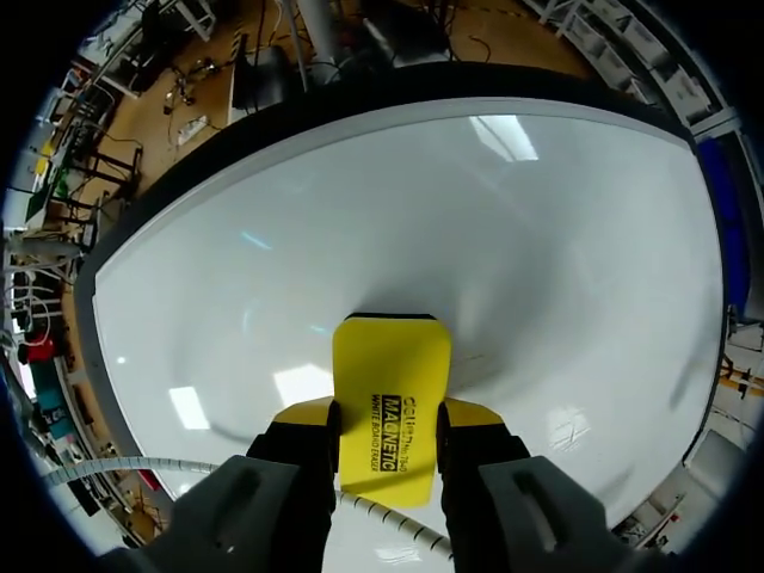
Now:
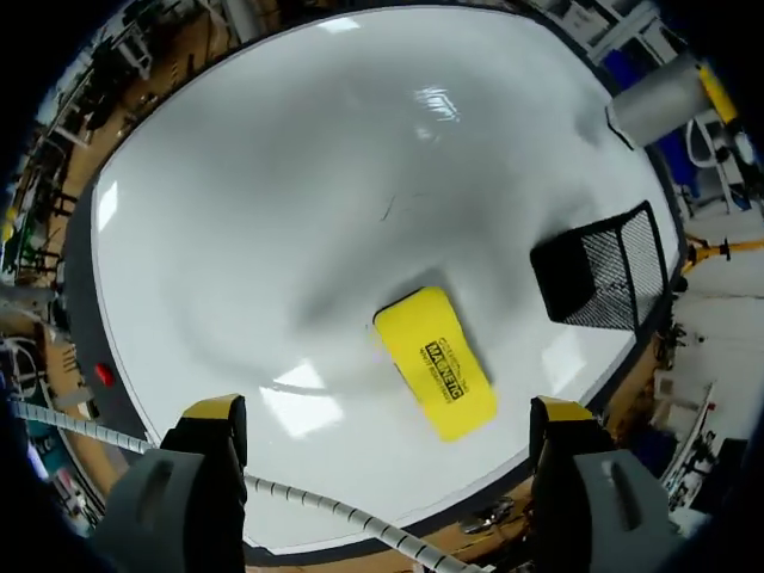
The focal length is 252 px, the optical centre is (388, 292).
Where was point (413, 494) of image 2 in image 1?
out of view
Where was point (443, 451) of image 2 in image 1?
out of view
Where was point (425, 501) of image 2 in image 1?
out of view
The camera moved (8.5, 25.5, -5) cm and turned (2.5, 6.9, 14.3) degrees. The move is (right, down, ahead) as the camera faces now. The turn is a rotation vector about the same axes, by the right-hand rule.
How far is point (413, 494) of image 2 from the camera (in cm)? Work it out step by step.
Match in image 1: out of view, so can't triangulate
Depth by eye ≈ 18.0 cm
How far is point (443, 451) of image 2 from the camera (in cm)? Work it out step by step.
Match in image 1: out of view, so can't triangulate
Depth by eye ≈ 18.3 cm
